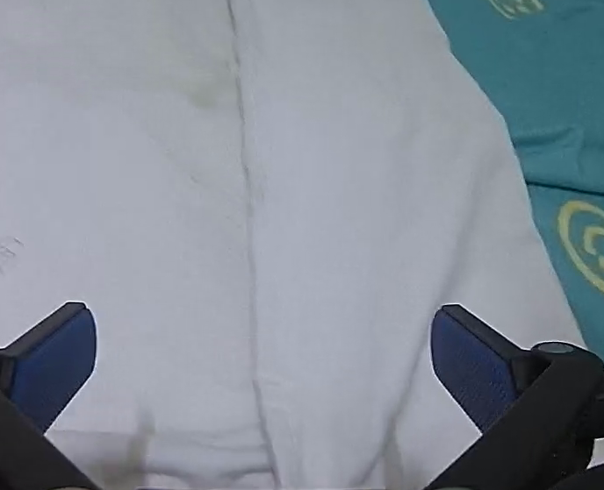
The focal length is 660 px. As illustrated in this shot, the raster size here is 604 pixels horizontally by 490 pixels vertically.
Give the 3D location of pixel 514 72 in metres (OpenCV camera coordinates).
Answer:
(0.169, -0.132, 0.486)

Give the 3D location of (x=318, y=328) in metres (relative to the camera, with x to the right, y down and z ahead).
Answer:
(0.007, 0.036, 0.285)

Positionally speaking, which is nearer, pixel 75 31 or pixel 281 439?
pixel 281 439

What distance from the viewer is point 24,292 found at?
27.4 cm

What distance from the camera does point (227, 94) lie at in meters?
0.363

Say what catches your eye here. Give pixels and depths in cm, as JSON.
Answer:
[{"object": "teal bed sheet", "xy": [567, 39], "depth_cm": 54.8}, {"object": "white collared shirt", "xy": [119, 109], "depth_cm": 34.2}]

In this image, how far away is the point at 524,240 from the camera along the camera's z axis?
0.344 meters

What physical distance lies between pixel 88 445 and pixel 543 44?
19.11 inches

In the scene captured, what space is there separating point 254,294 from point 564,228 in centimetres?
20.0

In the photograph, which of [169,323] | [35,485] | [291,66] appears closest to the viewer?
[35,485]

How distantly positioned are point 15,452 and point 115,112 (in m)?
0.294

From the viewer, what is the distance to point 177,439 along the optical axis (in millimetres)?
254

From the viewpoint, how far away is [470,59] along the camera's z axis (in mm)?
474

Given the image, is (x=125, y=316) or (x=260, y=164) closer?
(x=125, y=316)

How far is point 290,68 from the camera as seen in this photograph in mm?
380

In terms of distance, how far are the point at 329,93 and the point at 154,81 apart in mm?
101

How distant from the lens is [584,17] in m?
0.574

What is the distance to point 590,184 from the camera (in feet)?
1.318
